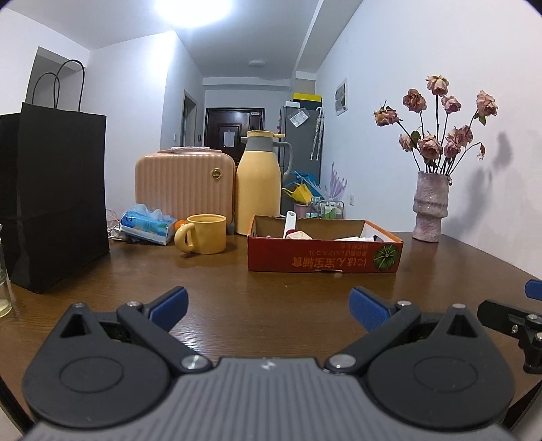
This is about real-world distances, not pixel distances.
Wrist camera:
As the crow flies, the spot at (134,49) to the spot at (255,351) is 3.6 m.
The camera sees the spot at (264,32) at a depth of 2.5 m.
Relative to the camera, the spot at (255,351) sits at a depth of 0.3 m.
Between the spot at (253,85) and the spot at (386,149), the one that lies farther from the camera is the spot at (253,85).
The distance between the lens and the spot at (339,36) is 2.2 m.
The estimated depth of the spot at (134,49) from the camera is 2.3 m.
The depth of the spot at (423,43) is 0.9 m.
